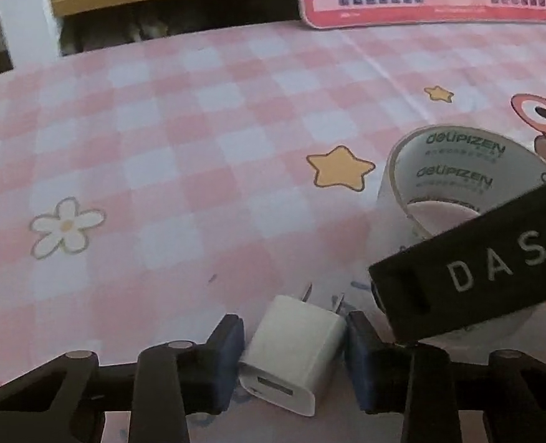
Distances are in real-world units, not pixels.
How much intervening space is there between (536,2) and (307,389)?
47.3 centimetres

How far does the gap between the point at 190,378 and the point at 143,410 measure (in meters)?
0.023

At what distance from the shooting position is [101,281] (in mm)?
190

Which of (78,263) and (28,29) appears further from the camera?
(28,29)

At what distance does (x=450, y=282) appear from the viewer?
3.34 inches

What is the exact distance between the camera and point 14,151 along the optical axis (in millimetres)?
249

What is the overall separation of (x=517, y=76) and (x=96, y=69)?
0.322 metres

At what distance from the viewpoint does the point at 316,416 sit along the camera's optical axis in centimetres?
15.2

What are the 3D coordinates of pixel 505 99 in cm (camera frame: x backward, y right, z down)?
(-29.5, 16.5, -8.7)

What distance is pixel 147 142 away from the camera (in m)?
0.253

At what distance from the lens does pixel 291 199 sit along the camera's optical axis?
224 mm

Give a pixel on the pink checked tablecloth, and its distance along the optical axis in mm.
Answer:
[171, 156], 244 mm

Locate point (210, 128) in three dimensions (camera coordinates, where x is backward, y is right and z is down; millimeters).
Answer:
(-261, -36, -53)

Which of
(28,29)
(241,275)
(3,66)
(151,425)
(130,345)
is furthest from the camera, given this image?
(3,66)

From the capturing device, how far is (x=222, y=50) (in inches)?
12.84

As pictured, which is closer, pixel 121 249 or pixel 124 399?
pixel 124 399

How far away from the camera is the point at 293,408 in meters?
0.145

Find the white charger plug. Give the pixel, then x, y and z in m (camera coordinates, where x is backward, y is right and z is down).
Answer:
(293, 360), at (-0.130, 0.006, 0.040)

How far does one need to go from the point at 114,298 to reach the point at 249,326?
2.27 inches
